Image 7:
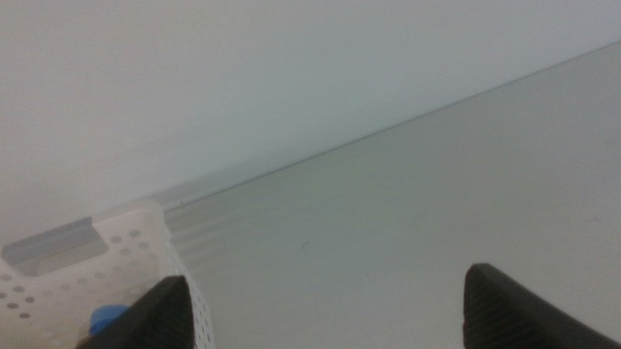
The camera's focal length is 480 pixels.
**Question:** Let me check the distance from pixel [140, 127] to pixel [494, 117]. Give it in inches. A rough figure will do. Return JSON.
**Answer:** {"answer_in": 16}

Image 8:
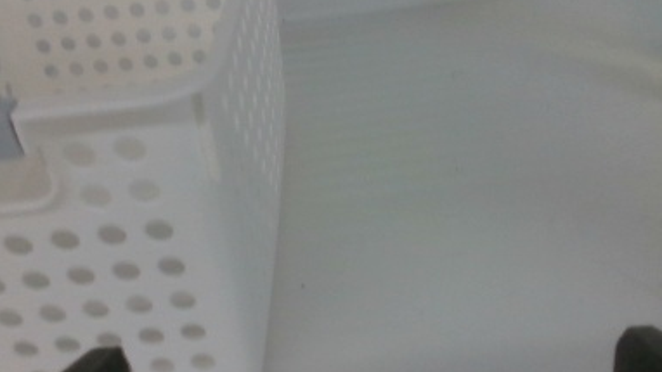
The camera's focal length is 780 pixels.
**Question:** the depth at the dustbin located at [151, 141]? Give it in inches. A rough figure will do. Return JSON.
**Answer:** {"answer_in": 9}

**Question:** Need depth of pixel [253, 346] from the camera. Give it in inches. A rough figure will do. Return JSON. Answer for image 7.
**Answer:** {"answer_in": 17}

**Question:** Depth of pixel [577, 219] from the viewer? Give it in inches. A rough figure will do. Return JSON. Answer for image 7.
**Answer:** {"answer_in": 18}

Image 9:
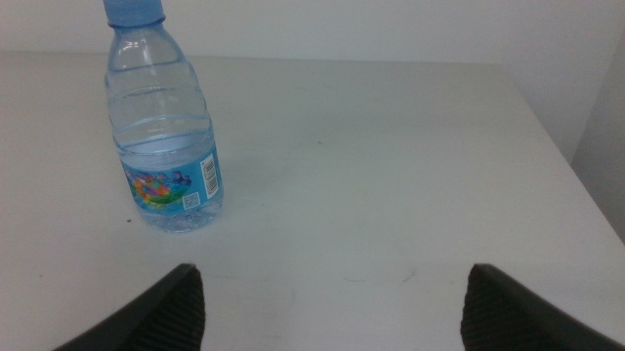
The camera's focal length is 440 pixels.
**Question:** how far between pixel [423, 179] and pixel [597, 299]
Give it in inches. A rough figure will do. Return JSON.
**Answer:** {"answer_in": 6}

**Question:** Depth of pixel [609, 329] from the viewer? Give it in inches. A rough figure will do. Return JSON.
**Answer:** {"answer_in": 10}

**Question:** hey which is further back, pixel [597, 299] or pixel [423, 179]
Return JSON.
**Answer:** {"answer": "pixel [423, 179]"}

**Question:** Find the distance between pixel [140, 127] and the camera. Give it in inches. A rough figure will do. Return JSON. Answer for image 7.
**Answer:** {"answer_in": 20}

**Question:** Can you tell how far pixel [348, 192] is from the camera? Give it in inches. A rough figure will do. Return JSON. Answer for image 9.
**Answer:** {"answer_in": 15}

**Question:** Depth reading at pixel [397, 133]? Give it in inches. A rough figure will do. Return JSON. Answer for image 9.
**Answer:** {"answer_in": 18}

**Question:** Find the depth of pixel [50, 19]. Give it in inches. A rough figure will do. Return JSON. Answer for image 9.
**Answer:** {"answer_in": 24}

